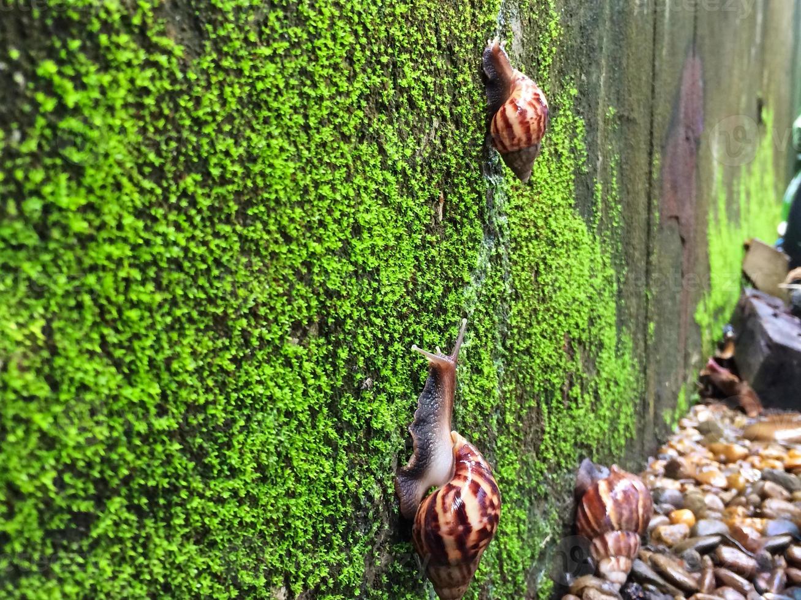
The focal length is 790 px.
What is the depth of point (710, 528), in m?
0.49
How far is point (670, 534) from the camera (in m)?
0.49
